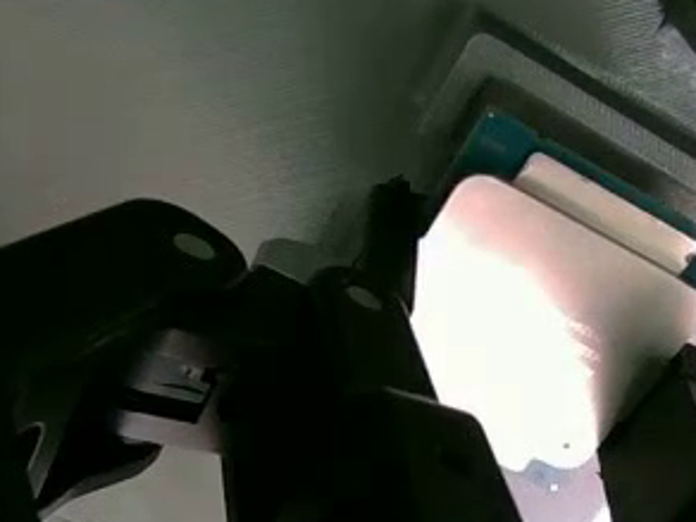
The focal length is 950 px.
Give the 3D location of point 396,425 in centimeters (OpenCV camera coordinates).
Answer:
(0.5, 1.6, 8.8)

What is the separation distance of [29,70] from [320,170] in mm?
48

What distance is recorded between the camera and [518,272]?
13.6 centimetres

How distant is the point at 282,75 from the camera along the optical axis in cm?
15.3

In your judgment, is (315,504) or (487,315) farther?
(487,315)

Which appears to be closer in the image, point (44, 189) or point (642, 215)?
point (642, 215)

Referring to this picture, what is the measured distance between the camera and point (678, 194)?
0.142 m

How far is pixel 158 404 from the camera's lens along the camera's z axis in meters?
0.109

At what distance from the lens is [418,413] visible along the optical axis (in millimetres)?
91

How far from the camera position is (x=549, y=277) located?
0.446ft

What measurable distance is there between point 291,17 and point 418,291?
46 millimetres

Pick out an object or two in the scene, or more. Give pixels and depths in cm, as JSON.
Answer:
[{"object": "cpu", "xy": [556, 301], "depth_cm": 13.7}]

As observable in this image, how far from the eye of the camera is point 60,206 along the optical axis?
16.8cm

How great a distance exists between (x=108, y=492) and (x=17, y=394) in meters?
0.124

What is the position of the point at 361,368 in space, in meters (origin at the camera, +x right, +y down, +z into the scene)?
(0.002, 0.011, 0.100)

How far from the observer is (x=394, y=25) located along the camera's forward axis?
0.483 feet

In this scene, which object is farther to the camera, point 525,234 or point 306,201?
point 306,201

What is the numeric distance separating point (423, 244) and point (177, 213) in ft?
0.117
